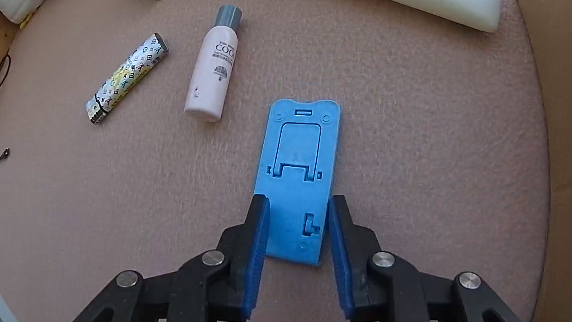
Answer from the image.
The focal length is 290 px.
Is the width of the flat blue phone stand near column 300, row 153 over 1.5 centimeters?
a: No
b: Yes
b
in this photo, which way does the small pink bottle near column 215, row 69 have to slide to end up at the lighter near column 129, row 78: right or left?
a: right
b: left
b
In the image, should the lighter near column 129, row 78 move up or down to reach the flat blue phone stand near column 300, row 153?
a: down
b: up
a
Where is the flat blue phone stand near column 300, row 153 relative to the lighter near column 129, row 78 in the image, left or right?
a: left
b: right
b
For reaching the flat blue phone stand near column 300, row 153, does the small pink bottle near column 215, row 69 go up or down in the picture?
a: up
b: down
b
